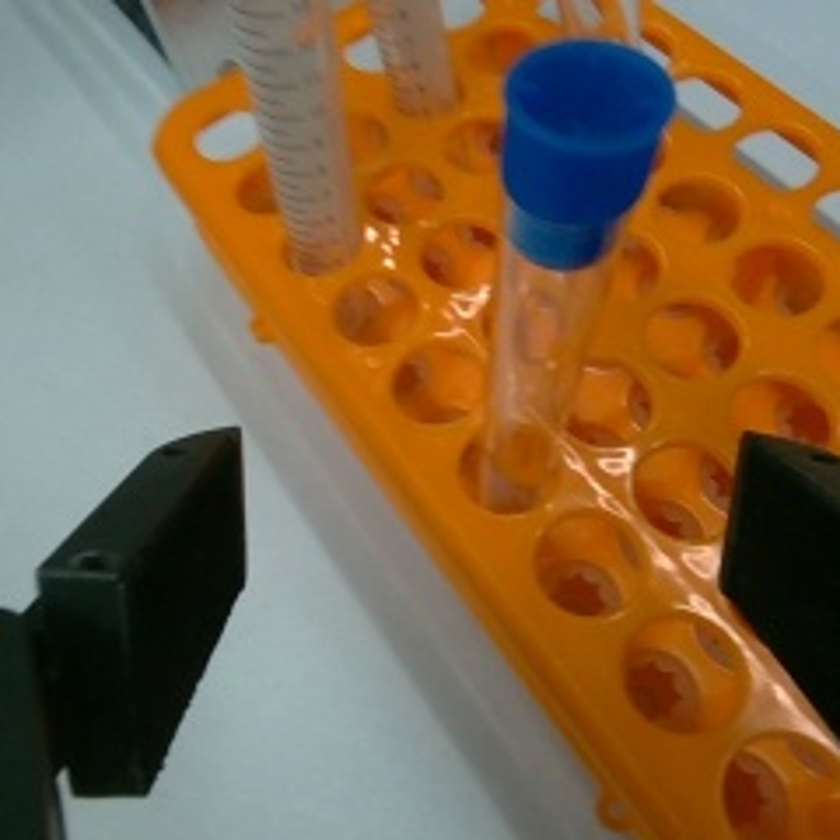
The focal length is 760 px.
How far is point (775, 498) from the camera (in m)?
0.086
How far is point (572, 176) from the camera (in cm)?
7.2
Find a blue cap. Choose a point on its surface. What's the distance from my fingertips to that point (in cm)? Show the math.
Where the fingertips would meet: pixel (468, 478), depth ≈ 11.2 cm
Blue cap: pixel (593, 96), depth ≈ 7.3 cm
Forward = object depth - fingertip depth = 7.3 - 11.2 = -3.9 cm
Right of the fingertips ≈ 0.9 cm
Down from the fingertips ≈ -4.0 cm
Total distance = sqrt(forward^2 + right^2 + down^2) = sqrt((-3.9)^2 + 0.9^2 + (-4.0)^2) = 5.7 cm
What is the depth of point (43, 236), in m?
0.248
